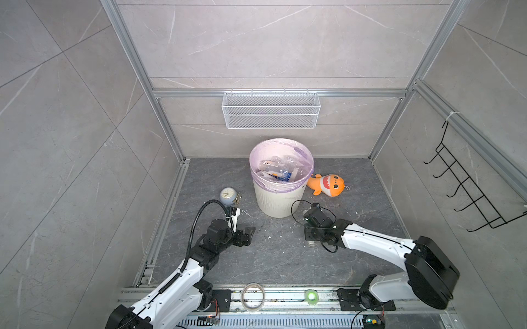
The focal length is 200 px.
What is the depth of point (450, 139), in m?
0.753
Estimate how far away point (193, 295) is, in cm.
61.2
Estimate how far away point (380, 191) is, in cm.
108.1
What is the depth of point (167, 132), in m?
1.070
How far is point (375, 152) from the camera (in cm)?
121.4
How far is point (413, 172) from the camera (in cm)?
94.9
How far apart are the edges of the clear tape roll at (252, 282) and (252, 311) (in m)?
0.094
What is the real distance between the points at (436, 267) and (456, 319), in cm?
49.8
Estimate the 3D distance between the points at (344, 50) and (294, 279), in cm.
94.7
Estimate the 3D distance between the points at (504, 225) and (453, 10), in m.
0.728
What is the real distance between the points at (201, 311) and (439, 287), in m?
0.717
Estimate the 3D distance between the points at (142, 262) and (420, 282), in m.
1.013
